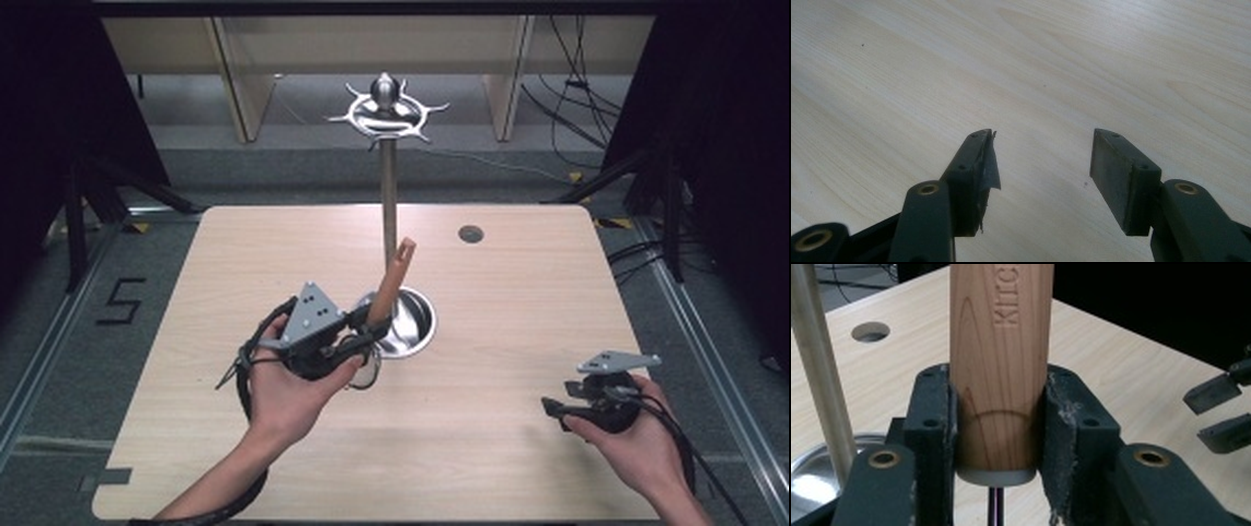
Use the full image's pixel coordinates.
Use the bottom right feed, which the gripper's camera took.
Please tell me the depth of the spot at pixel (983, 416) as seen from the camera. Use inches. Maybe 3.7 inches.
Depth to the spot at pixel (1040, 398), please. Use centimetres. 9.7 centimetres from the camera.
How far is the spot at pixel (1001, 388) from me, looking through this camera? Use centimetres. Depth: 9.2 centimetres.
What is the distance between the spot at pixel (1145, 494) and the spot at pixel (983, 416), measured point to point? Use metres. That's roughly 0.041 metres.
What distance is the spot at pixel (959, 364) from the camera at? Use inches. It's 3.7 inches away.
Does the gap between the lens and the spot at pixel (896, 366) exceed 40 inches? No.
